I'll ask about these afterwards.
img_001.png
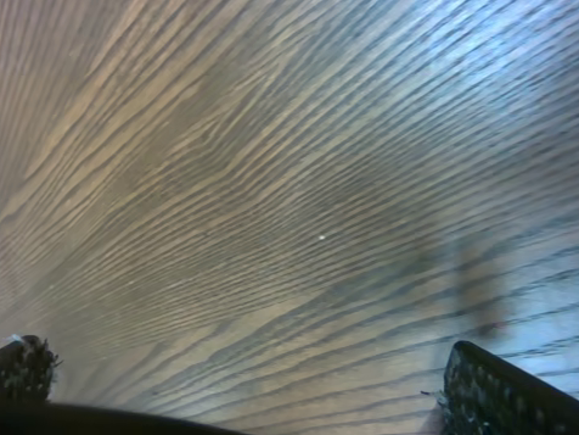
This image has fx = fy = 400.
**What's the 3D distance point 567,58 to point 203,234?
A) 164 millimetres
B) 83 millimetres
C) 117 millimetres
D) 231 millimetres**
A) 164 millimetres

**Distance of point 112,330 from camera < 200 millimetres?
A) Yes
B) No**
B) No

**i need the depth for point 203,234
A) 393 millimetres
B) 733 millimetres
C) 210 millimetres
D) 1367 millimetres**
C) 210 millimetres

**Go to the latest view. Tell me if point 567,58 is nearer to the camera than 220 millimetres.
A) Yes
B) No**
A) Yes

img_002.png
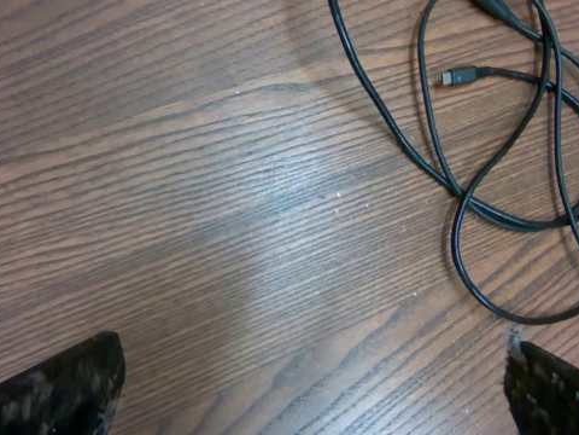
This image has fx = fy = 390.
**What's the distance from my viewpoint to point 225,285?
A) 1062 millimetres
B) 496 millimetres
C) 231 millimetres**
C) 231 millimetres

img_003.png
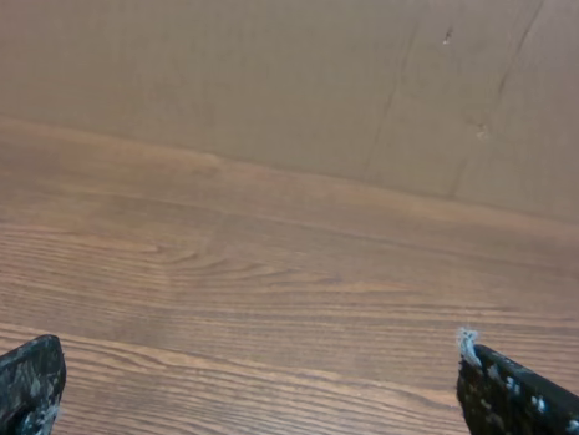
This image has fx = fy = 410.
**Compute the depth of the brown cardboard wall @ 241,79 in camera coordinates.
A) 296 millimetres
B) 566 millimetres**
B) 566 millimetres

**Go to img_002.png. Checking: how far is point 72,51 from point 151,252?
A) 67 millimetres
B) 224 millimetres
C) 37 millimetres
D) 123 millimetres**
D) 123 millimetres

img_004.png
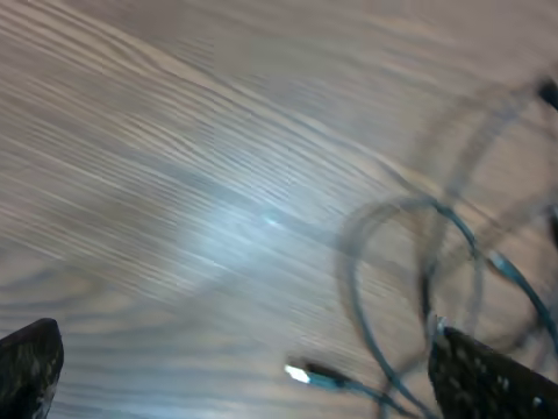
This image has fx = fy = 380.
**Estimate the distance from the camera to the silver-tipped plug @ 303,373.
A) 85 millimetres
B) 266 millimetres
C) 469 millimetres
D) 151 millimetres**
B) 266 millimetres

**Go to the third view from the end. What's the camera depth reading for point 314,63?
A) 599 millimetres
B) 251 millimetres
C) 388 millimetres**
B) 251 millimetres

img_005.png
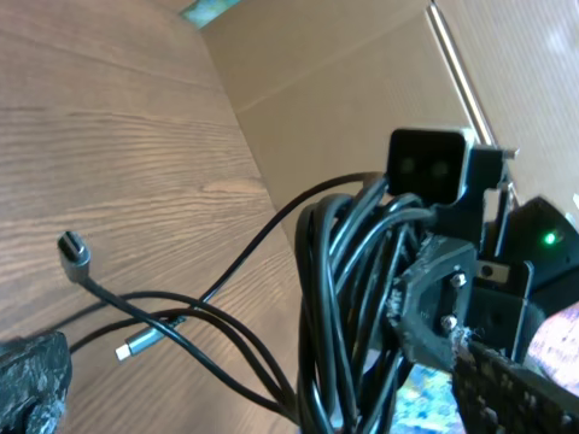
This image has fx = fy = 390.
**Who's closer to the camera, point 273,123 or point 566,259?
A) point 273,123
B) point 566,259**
B) point 566,259

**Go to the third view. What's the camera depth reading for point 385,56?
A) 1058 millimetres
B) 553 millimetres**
B) 553 millimetres

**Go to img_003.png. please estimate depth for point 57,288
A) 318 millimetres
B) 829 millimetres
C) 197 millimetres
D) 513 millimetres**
A) 318 millimetres

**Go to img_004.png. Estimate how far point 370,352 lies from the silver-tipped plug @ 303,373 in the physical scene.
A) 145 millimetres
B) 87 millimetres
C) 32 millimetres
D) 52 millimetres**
D) 52 millimetres

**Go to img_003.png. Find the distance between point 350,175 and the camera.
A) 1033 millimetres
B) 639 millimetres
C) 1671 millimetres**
B) 639 millimetres

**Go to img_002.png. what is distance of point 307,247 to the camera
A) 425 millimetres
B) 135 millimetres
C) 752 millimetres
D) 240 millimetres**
D) 240 millimetres

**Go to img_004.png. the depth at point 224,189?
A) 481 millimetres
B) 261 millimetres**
B) 261 millimetres

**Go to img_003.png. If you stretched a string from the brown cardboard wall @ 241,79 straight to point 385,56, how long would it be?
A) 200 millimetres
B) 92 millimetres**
A) 200 millimetres

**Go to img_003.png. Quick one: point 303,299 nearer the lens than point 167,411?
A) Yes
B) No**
B) No

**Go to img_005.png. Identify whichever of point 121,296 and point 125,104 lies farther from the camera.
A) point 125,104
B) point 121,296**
A) point 125,104

